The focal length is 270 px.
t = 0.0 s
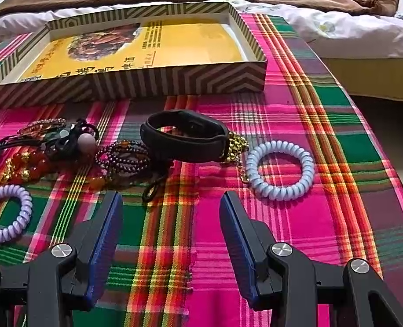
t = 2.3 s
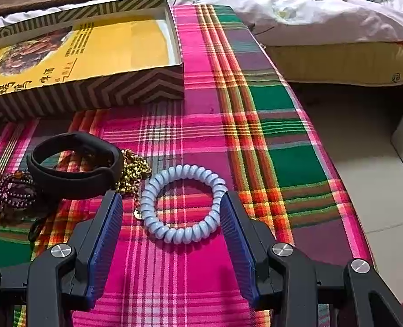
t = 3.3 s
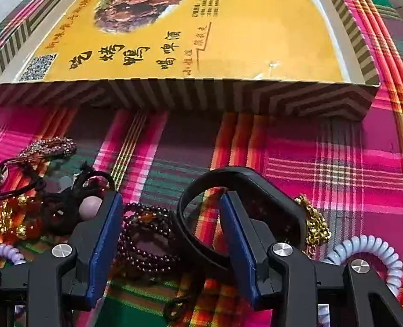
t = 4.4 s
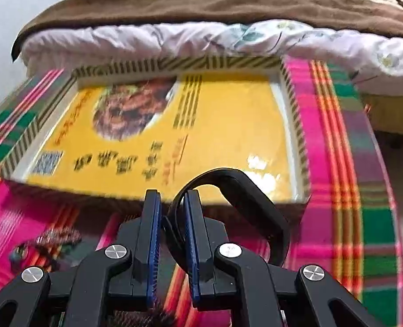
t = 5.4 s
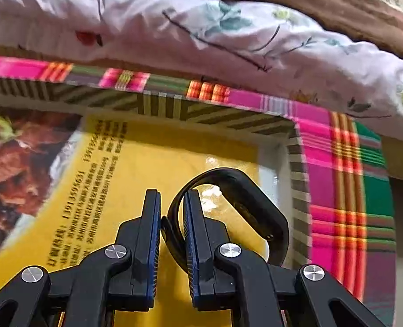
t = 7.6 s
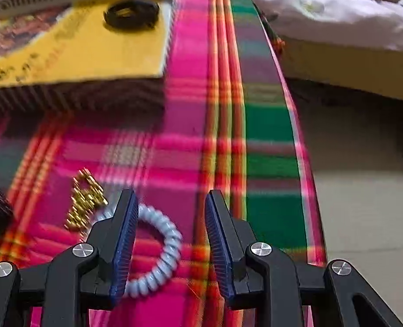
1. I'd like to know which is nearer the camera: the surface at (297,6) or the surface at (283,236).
the surface at (283,236)
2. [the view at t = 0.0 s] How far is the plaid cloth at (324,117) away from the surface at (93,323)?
approximately 0.250 m
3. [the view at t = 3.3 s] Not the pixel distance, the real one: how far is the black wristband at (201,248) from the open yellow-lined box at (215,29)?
approximately 0.184 m
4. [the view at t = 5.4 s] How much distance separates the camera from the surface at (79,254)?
approximately 0.141 m
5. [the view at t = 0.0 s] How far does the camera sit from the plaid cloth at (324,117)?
approximately 0.241 m
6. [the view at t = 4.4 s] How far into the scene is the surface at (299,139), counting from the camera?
approximately 0.249 m
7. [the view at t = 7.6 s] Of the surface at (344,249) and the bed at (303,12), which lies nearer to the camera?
the bed at (303,12)
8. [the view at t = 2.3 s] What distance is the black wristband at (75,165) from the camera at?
approximately 0.182 m
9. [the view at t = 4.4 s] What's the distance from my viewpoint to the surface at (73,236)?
approximately 0.233 m
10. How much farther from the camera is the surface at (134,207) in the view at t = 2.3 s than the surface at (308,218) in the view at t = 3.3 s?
0.027 m
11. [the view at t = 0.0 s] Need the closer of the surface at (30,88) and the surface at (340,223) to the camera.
the surface at (340,223)
